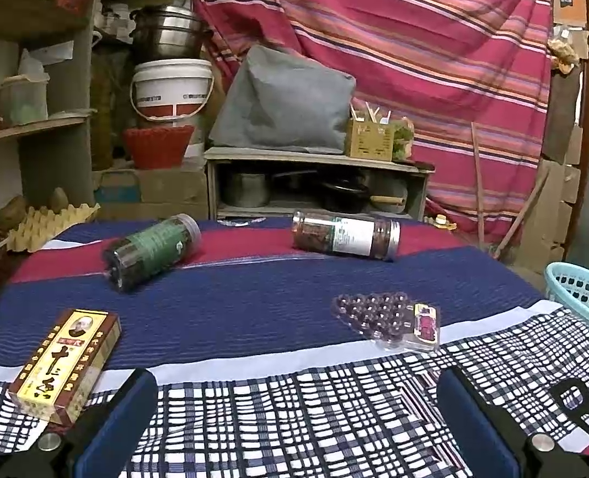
I'm checking: the desk at [239, 310] further than 10 centimetres from the camera?

Yes

Give the pixel coordinates of the white-label jar.

[345, 235]

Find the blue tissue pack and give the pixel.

Not in view

